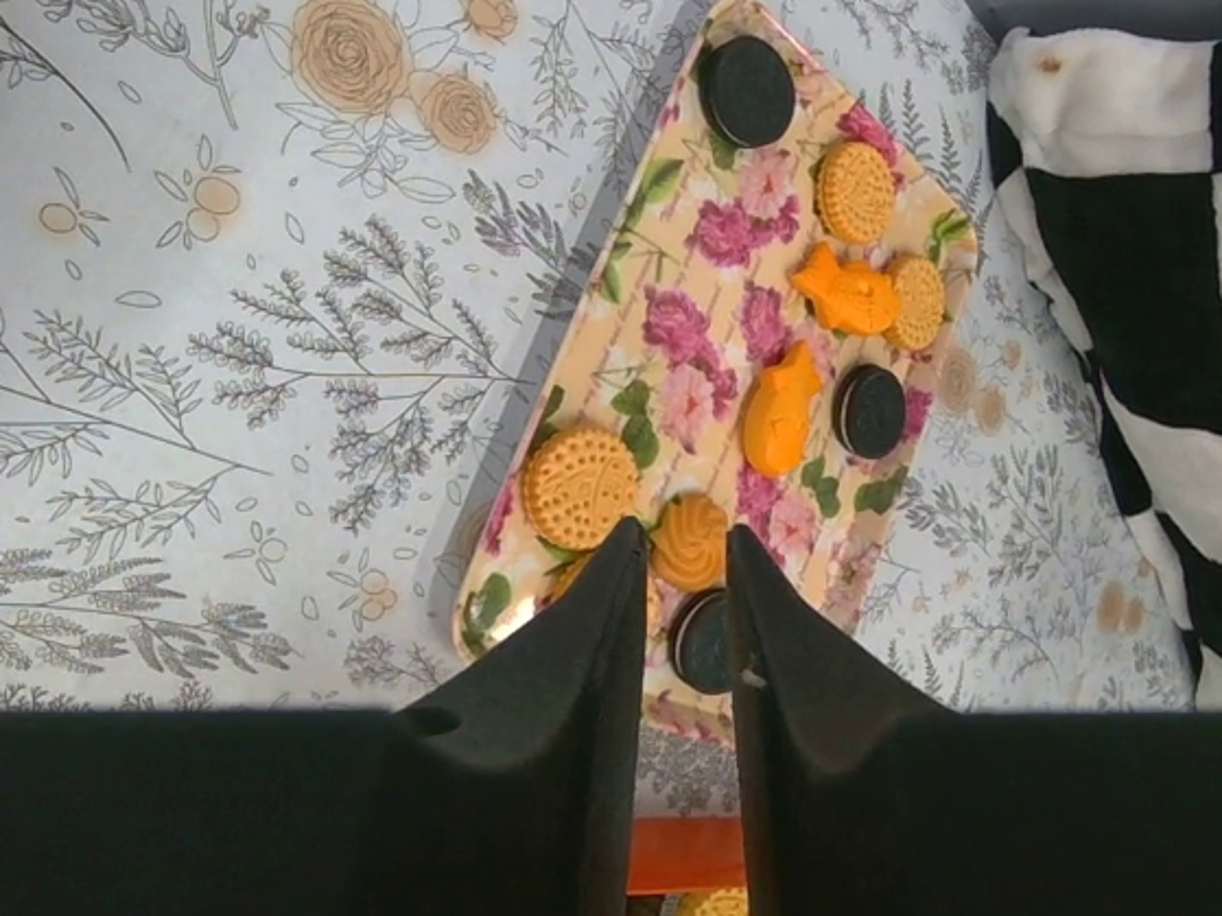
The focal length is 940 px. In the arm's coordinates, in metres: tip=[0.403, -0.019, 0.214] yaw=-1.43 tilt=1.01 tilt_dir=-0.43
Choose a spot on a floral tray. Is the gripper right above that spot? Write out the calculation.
Floral tray: at (689, 331)
Going straight down, the gripper lands at: (283, 435)
Gap right in the image ≈ 0.166 m
Gap up in the image ≈ 0.035 m
Image right, in the arm's axes = (cos(yaw), sin(yaw)) = (cos(-1.43), sin(-1.43)) = (0.140, -0.990)
Image up, in the arm's axes = (-sin(yaw), cos(yaw)) = (0.990, 0.140)
Move = gap right × image right + gap up × image up = 0.166 × (0.140, -0.990) + 0.035 × (0.990, 0.140) = (0.058, -0.159) m
Goal = tip + move = (0.403, -0.019) + (0.058, -0.159) = (0.461, -0.178) m
Length of the move = √(0.058² + (-0.159)²) = 0.169 m
Lined up (within 0.02 m)? 0.169 ≥ 0.02, so no
